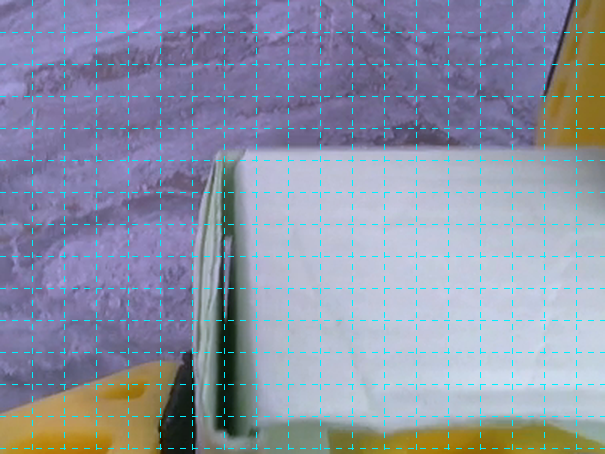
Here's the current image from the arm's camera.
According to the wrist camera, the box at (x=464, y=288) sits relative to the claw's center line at 2.9 cm up.
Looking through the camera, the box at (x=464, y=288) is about 7.0 cm away.
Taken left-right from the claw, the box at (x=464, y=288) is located 2.3 cm to the right.
